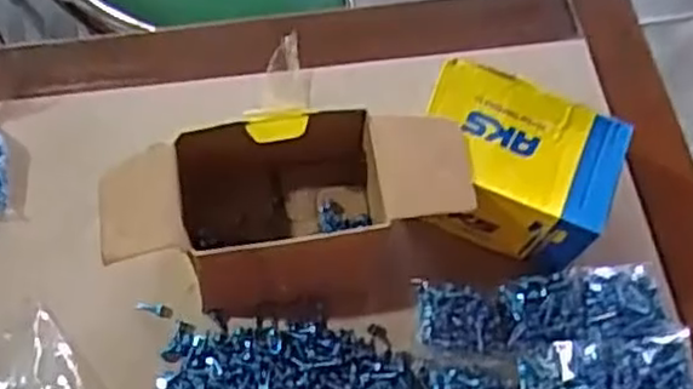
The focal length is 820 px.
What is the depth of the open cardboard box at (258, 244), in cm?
61.7
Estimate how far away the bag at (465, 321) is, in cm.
62.7
